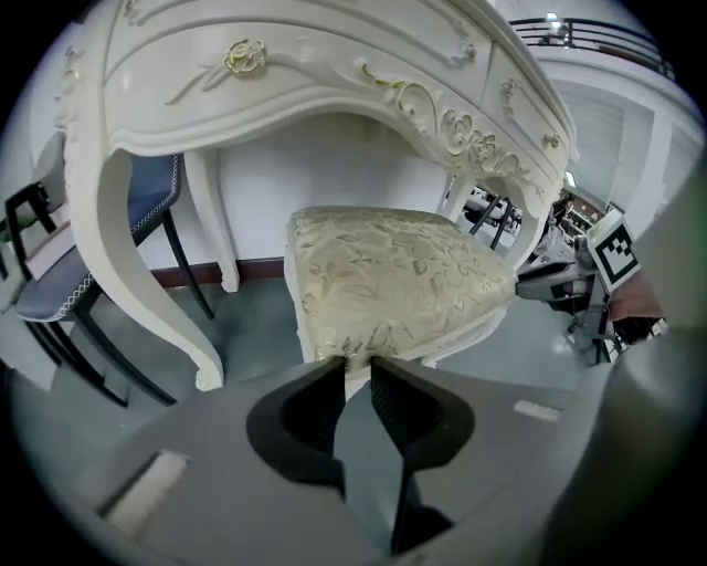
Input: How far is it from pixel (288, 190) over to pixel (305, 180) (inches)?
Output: 2.4 in
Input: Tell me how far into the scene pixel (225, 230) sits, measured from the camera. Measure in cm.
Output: 44.1 cm
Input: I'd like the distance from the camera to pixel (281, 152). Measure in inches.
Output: 15.4 in
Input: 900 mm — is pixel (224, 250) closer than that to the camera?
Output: Yes
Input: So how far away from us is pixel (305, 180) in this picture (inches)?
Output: 18.8 in
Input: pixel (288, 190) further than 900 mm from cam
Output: No
